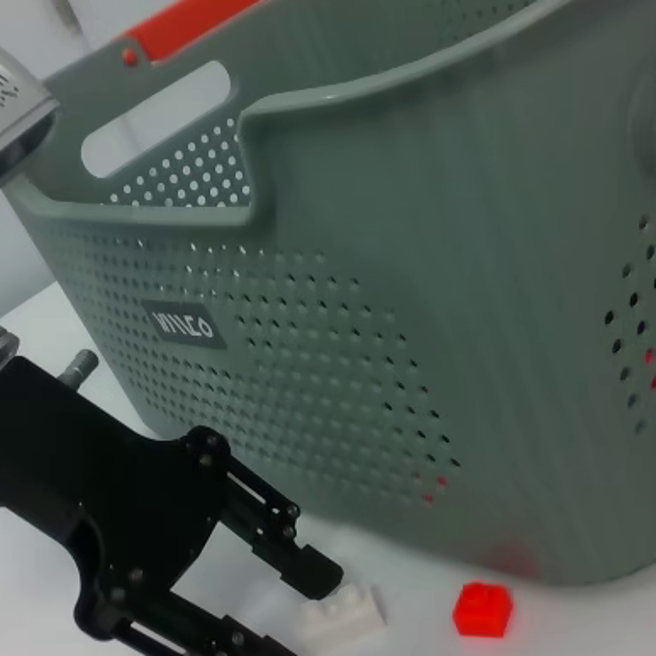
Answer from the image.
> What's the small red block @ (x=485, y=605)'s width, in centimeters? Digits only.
1.9
